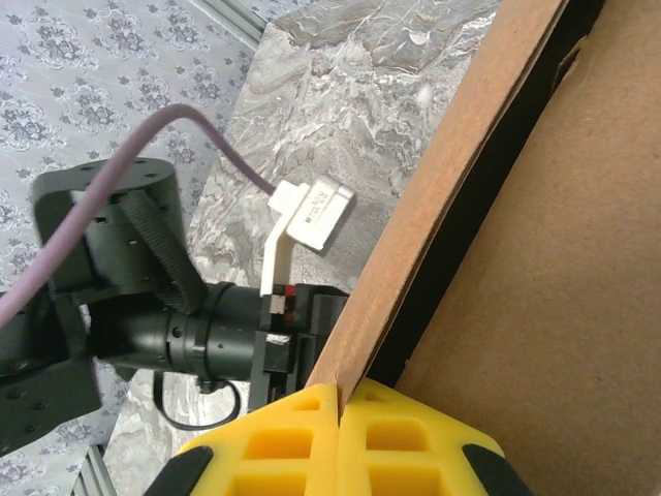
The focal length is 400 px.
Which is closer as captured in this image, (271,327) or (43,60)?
(271,327)

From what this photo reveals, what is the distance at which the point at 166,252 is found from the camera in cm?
20.1

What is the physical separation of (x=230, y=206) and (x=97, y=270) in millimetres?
338

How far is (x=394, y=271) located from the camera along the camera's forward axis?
8.3cm

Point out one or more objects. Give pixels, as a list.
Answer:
- box [445,207]

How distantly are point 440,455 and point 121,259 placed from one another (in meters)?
0.185

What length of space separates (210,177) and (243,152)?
0.083 meters

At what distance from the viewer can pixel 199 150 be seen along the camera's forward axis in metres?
0.666

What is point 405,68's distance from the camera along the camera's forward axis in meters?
0.374

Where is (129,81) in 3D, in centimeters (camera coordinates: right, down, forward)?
(-29.4, -24.3, 58.1)

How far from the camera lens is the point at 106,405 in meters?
0.638

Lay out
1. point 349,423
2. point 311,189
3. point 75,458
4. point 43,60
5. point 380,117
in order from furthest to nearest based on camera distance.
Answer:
point 75,458 > point 43,60 > point 380,117 > point 311,189 > point 349,423

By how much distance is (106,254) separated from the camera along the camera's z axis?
197mm

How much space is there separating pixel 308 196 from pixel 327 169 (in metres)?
0.192

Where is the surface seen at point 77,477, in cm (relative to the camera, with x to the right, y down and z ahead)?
(-39.9, 36.1, 62.8)

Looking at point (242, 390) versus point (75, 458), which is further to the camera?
point (75, 458)

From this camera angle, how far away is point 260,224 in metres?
0.470

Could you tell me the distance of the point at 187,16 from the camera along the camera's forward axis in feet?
2.018
